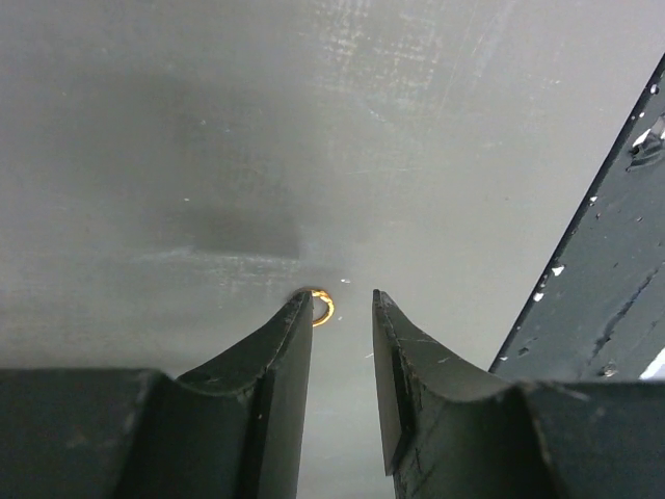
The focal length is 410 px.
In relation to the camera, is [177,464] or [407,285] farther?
[407,285]

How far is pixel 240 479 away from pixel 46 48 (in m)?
0.12

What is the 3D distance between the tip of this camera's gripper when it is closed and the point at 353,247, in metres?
0.03

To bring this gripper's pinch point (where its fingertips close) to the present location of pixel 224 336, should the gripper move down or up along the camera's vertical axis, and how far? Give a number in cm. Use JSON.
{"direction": "down", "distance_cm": 1.9}

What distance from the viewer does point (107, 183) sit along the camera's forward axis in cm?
13.2

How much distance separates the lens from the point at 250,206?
14.8 cm

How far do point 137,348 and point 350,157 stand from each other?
0.12 m

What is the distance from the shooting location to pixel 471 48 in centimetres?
13.5

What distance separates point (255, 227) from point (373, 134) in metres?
0.06

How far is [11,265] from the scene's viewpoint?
0.459 ft

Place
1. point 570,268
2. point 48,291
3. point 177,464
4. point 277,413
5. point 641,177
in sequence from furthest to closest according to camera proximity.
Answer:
1. point 570,268
2. point 641,177
3. point 48,291
4. point 277,413
5. point 177,464

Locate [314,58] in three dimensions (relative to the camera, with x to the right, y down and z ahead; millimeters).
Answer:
(-7, -60, 126)

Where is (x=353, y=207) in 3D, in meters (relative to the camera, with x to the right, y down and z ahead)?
(0.006, -0.017, 0.158)

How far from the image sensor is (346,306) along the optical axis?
0.18 m

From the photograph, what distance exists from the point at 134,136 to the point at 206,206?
0.104 ft

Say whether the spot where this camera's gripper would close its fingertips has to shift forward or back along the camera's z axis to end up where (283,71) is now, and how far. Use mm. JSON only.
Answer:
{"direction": "back", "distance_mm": 23}

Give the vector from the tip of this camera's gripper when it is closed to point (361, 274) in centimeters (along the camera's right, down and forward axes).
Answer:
(0.9, -0.8, 2.8)

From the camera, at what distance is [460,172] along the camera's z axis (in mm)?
160

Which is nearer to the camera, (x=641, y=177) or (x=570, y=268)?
(x=641, y=177)

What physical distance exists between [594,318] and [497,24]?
0.565ft

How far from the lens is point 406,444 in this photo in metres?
0.07

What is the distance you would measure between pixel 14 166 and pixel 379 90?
118 mm

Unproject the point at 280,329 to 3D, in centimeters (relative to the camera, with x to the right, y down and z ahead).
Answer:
(-1.5, 2.0, 10.5)

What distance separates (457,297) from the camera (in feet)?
0.65

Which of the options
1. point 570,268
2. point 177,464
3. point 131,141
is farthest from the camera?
point 570,268

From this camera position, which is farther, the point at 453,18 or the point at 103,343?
the point at 103,343

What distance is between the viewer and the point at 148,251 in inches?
5.85
